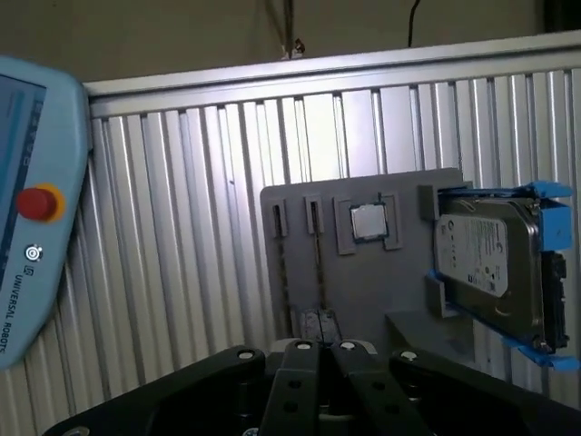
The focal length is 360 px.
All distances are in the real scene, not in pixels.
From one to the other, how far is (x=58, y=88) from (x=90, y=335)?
0.250 metres

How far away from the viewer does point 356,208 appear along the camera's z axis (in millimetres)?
352

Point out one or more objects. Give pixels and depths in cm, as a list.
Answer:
- light blue teach pendant [23, 228]: 33.7 cm

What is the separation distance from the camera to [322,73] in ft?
1.184

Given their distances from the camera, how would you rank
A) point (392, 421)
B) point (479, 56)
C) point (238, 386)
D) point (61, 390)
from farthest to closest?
point (61, 390), point (479, 56), point (238, 386), point (392, 421)

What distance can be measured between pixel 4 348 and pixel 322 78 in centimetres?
41.1

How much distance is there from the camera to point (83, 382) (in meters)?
0.384

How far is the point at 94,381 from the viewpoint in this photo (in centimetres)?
38.4

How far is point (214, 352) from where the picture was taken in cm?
38.0

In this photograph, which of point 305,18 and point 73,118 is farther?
point 305,18

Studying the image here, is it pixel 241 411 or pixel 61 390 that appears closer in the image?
pixel 241 411

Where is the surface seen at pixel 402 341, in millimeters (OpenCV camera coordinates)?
(117, 126, 375)

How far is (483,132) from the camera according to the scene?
0.366m

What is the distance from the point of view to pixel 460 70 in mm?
362

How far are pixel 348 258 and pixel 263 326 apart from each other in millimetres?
115

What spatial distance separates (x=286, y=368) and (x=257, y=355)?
1.4cm

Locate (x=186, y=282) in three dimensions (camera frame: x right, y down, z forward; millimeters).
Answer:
(-110, 64, 377)

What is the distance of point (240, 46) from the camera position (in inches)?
43.33
